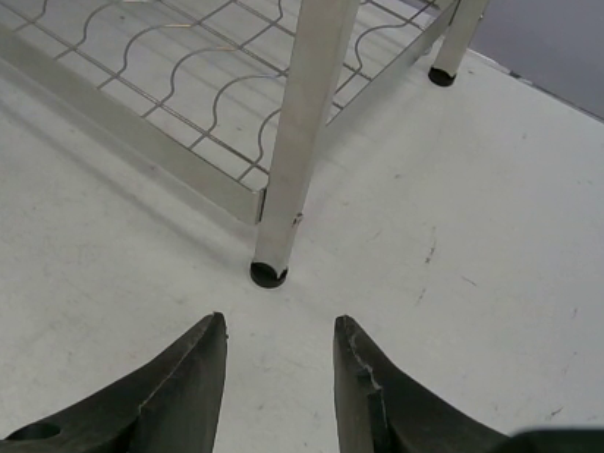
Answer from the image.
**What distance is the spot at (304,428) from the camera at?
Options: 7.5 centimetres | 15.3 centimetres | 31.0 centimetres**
31.0 centimetres

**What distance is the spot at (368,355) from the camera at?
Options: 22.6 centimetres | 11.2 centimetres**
11.2 centimetres

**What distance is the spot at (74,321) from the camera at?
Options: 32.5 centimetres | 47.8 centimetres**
32.5 centimetres

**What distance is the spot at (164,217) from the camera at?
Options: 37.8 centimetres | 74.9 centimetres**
37.8 centimetres

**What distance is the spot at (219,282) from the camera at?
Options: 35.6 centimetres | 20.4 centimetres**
35.6 centimetres

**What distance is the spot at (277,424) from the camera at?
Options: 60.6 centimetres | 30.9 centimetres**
30.9 centimetres

